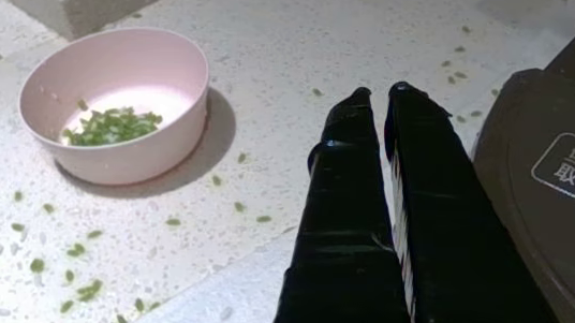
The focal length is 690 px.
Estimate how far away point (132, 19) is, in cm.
56.4
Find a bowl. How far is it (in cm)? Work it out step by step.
Pixel: (124, 67)
Endpoints: (19, 106), (206, 106)
Size in the image = 206 - 19 = 187 px
Real size ≈ 12.0 cm
Distance = focal length * real size / size in the image = 690 * 12.0 / 187 = 44.3 cm
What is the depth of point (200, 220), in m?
0.407
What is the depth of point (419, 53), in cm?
52.3
